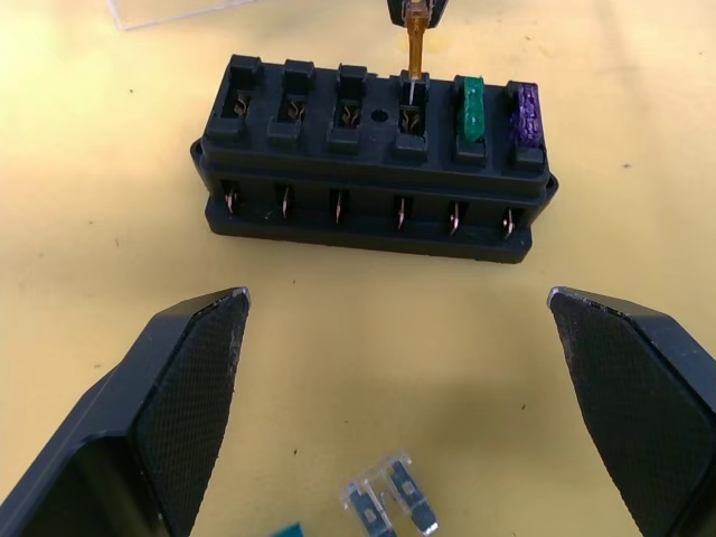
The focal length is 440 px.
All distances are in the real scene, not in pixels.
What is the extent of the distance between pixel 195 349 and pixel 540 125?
95mm

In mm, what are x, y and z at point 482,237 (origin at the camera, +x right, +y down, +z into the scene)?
(34, -7, 121)

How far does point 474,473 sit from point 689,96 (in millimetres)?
157

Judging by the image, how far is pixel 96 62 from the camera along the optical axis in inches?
6.19

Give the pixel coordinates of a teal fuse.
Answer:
(292, 528)

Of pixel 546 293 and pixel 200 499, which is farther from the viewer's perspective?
pixel 546 293

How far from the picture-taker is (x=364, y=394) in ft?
0.35

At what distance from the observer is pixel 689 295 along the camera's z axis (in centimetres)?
12.1

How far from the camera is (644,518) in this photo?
0.228 feet

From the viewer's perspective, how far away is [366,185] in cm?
11.3

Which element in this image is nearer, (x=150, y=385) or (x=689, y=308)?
(x=150, y=385)

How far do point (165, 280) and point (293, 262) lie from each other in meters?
0.04

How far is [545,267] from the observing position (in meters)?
0.13

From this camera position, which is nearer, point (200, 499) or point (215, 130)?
point (200, 499)

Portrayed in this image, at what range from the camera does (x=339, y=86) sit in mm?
119

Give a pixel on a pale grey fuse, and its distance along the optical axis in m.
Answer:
(391, 502), 0.096 m

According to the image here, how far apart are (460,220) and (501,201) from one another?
0.01 metres

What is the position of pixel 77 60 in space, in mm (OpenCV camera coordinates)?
(-100, -72, 157)

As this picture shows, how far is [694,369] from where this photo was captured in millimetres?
64

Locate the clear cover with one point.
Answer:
(168,12)
